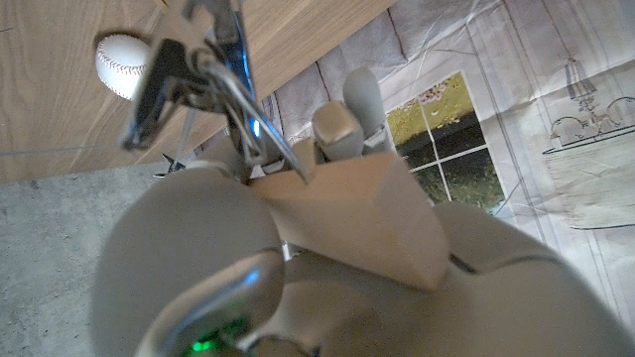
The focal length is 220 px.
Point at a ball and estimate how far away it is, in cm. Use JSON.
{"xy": [122, 64], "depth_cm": 26.5}
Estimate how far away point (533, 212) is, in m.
0.338
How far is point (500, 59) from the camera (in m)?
0.346
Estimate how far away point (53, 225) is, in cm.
62.2
